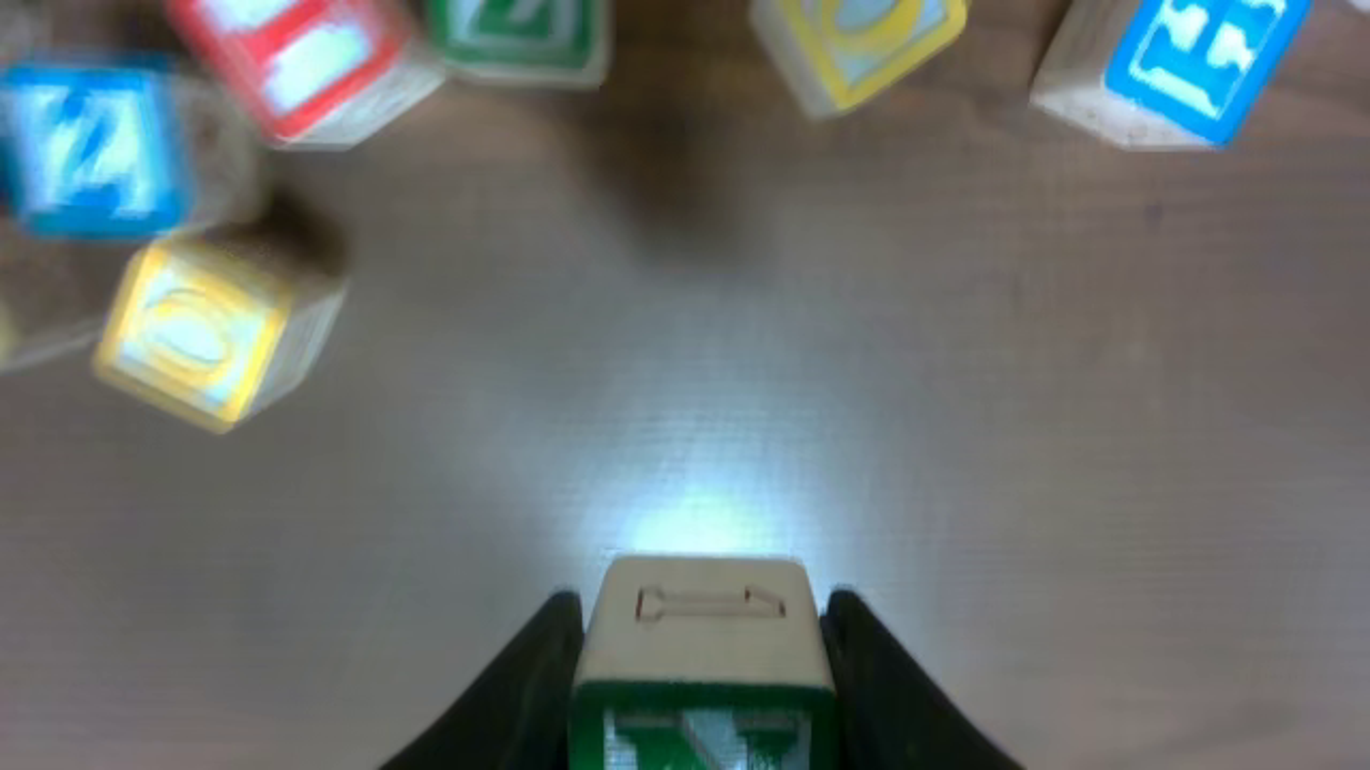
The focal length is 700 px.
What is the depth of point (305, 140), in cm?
13.9
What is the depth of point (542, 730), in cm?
7.4
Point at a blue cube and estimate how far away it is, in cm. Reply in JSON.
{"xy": [97, 148], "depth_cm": 13.3}
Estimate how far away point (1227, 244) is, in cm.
17.9
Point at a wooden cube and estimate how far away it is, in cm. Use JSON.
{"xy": [225, 306], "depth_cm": 14.8}
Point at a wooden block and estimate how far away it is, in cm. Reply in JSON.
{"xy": [510, 41], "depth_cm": 13.2}
